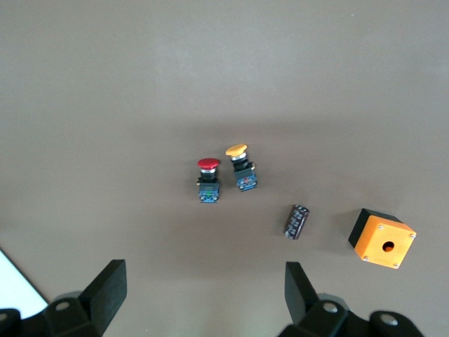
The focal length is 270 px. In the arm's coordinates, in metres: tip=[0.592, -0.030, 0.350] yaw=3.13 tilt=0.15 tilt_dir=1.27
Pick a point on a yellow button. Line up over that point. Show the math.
Yellow button: at (234, 151)
Going straight down, the gripper lands at: (226, 153)
Gap right in the picture ≈ 0.016 m
Gap up in the picture ≈ 0.010 m
Picture right, in the arm's axes = (cos(yaw), sin(yaw)) = (cos(3.13), sin(3.13)) = (-1.000, 0.012)
Picture up, in the arm's axes = (-sin(yaw), cos(yaw)) = (-0.012, -1.000)
Move = gap right * picture right + gap up * picture up = 0.016 * (-1.000, 0.012) + 0.010 * (-0.012, -1.000) = (-0.016, -0.010) m
Goal = tip + move = (0.592, -0.030) + (-0.016, -0.010) = (0.576, -0.040) m
Distance to move = sqrt((-0.016)^2 + (-0.010)^2) = 0.019 m
Already lined up (within 0.02 m)? 0.019 < 0.02, so yes
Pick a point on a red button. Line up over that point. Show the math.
Red button: at (208, 163)
Going straight down, the gripper lands at: (226, 153)
Gap right in the picture ≈ -0.032 m
Gap up in the picture ≈ -0.012 m
Picture right, in the arm's axes = (cos(yaw), sin(yaw)) = (cos(3.13), sin(3.13)) = (-1.000, 0.012)
Picture up, in the arm's axes = (-sin(yaw), cos(yaw)) = (-0.012, -1.000)
Move = gap right * picture right + gap up * picture up = -0.032 * (-1.000, 0.012) + (-0.012) * (-0.012, -1.000) = (0.032, 0.012) m
Goal = tip + move = (0.592, -0.030) + (0.032, 0.012) = (0.624, -0.018) m
Distance to move = sqrt(0.032^2 + 0.012^2) = 0.034 m
Already lined up (within 0.02 m)? 0.034 >= 0.02, so no
